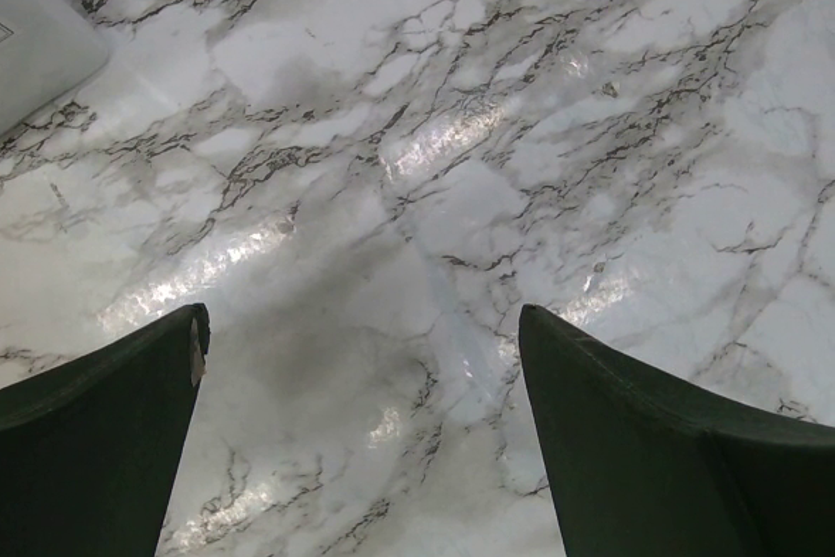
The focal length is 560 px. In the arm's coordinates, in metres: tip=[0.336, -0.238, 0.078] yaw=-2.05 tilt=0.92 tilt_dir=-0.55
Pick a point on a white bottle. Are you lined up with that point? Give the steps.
White bottle: pixel (7, 44)
Spot straight below the gripper: (353, 306)
Offset right in the image ≈ -0.100 m
Offset up in the image ≈ 0.078 m
Image right, in the arm's axes = (cos(yaw), sin(yaw)) = (cos(-2.05), sin(-2.05)) = (-0.461, -0.887)
Image up, in the arm's axes = (-sin(yaw), cos(yaw)) = (0.887, -0.461)
Move = offset right × image right + offset up × image up = -0.100 × (-0.461, -0.887) + 0.078 × (0.887, -0.461) = (0.115, 0.053) m
Target = tip + move = (0.336, -0.238) + (0.115, 0.053) = (0.451, -0.185) m
Length of the move = √(0.115² + 0.053²) = 0.127 m
Lined up (within 0.02 m)? 0.127 ≥ 0.02, so no
